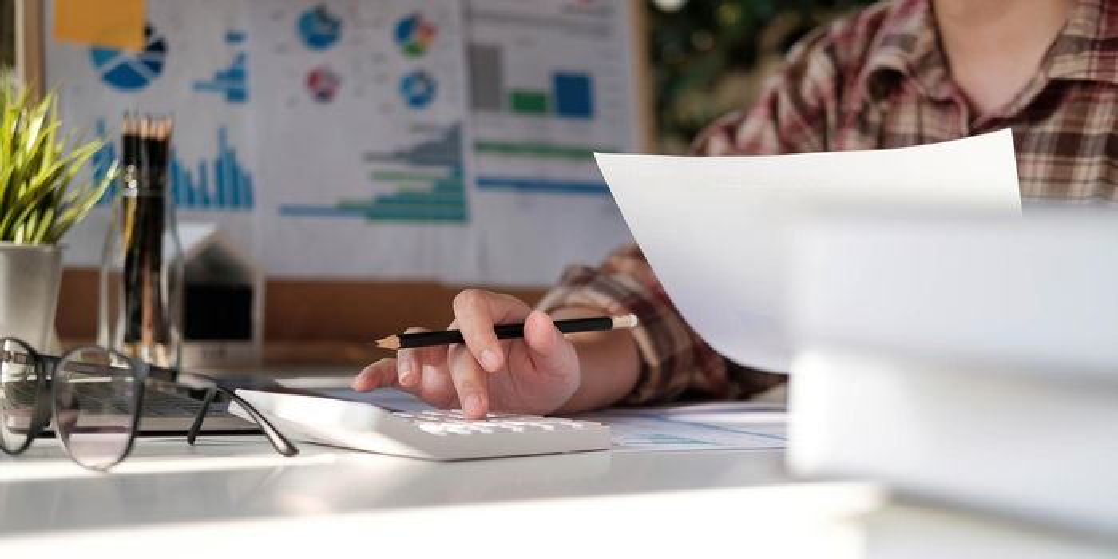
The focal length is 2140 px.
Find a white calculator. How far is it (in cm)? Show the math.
Location: (419, 427)
Edges: (230, 411), (607, 446)
Span in pixels = √((607 − 230)² + (446 − 411)²) = 379 px
Physical span ≈ 18.1 cm
Distance from the camera = focal length × physical span ÷ span in pixels = 2140 × 18.1 ÷ 379 = 102.2 cm
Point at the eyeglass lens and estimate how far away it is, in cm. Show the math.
Location: (96, 406)
Edges: (93, 347), (98, 468)
Span in pixels = √((98 − 93)² + (468 − 347)²) = 121 px
Physical span ≈ 5.6 cm
Distance from the camera = focal length × physical span ÷ span in pixels = 2140 × 5.6 ÷ 121 = 99.0 cm
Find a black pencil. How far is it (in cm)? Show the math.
Location: (505, 331)
Edges: (377, 344), (636, 318)
Span in pixels = √((636 − 377)² + (344 − 318)²) = 260 px
Physical span ≈ 14.1 cm
Distance from the camera = focal length × physical span ÷ span in pixels = 2140 × 14.1 ÷ 260 = 116.1 cm
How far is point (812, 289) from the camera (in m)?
0.798
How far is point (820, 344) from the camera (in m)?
0.802
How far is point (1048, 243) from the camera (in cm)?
75.9
